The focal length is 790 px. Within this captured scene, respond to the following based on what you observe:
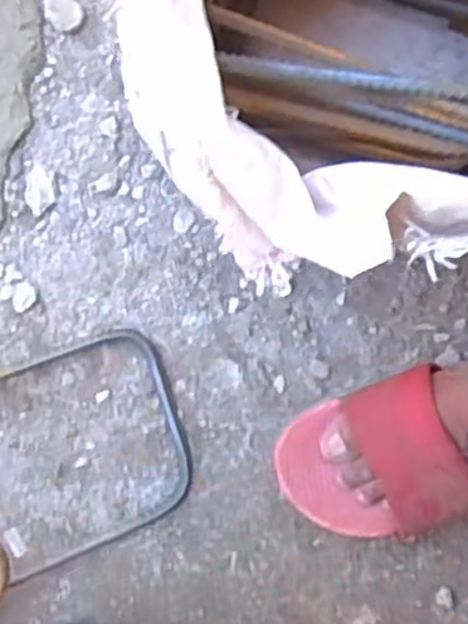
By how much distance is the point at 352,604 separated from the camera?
649mm

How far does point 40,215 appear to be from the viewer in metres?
0.654

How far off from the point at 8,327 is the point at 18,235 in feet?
0.242

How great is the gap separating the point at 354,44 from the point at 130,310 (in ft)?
0.945

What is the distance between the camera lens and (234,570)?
2.149ft

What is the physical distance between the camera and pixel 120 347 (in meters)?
0.653

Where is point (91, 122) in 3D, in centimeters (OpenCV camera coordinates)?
(-12.1, -16.0, 65.5)

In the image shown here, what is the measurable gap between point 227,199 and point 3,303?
28.9cm

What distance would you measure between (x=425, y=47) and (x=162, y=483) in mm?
414

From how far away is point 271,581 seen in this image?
25.73 inches

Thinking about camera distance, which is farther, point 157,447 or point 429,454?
point 157,447

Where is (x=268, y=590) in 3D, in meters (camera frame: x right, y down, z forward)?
(0.028, 0.208, 0.654)

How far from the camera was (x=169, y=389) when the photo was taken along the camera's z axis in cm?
65.2

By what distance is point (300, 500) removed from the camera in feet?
2.025

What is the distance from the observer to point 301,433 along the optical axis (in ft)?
2.027

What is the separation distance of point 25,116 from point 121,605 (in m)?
0.391

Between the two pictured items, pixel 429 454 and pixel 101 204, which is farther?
pixel 101 204

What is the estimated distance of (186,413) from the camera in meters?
0.654

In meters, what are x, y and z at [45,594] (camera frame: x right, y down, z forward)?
(-0.142, 0.209, 0.661)

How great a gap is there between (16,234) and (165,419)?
192 mm

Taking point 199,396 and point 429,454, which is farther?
point 199,396
